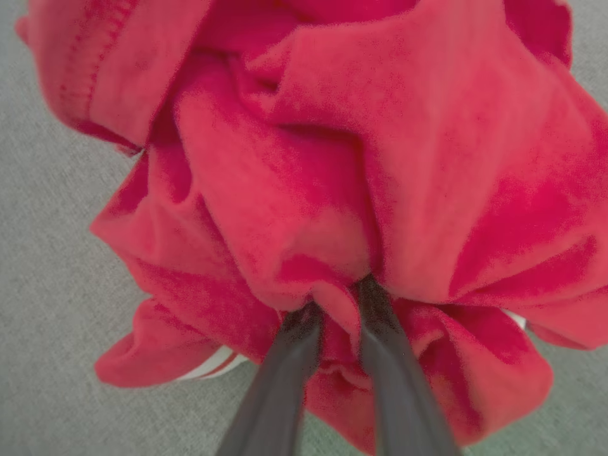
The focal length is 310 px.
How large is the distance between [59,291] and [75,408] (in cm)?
5.1

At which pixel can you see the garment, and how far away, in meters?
(370,158), 0.062 meters

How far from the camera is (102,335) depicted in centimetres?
14.2

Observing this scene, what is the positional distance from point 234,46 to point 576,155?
0.09 m

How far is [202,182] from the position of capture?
2.61 inches

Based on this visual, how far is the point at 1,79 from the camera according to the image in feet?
0.60

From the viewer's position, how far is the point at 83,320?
145 millimetres

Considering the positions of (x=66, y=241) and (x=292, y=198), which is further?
(x=66, y=241)

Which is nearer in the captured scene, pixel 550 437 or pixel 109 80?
pixel 109 80

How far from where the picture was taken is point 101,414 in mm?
135

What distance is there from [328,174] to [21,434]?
175 millimetres

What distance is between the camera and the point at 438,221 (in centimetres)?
6.9

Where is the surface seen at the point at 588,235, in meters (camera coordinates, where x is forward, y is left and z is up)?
(0.070, -0.070, -0.002)

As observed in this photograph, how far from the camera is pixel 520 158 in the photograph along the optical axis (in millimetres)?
74

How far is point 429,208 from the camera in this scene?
2.66 inches

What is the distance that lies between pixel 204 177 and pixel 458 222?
57 mm

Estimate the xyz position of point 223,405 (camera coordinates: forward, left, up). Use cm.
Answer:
(12.9, 3.2, -7.1)
